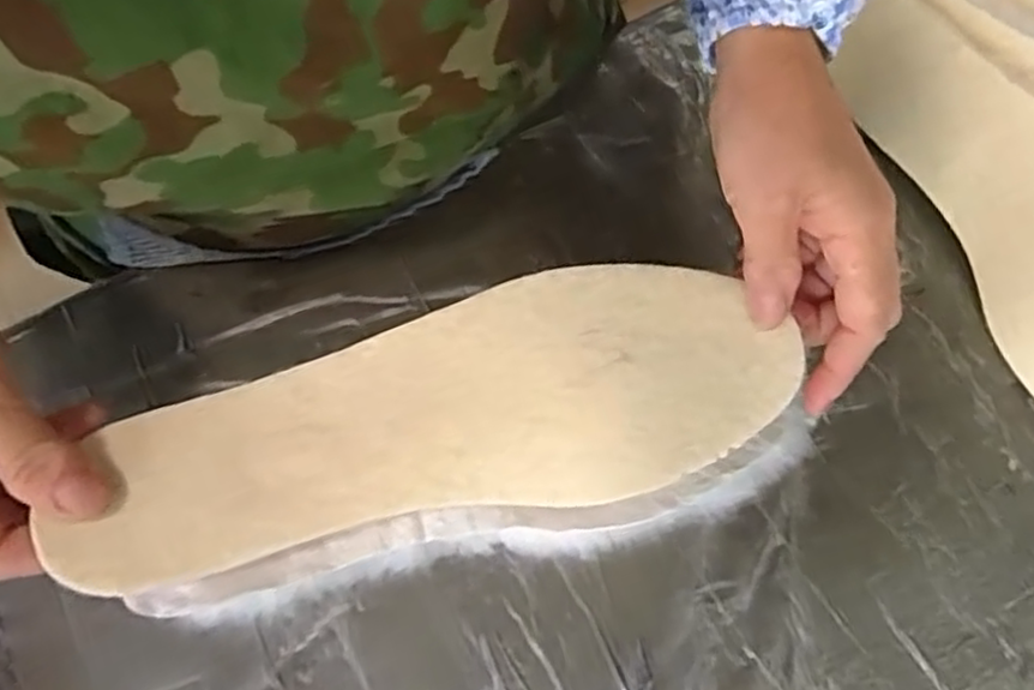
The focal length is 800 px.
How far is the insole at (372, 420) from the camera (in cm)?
30.8
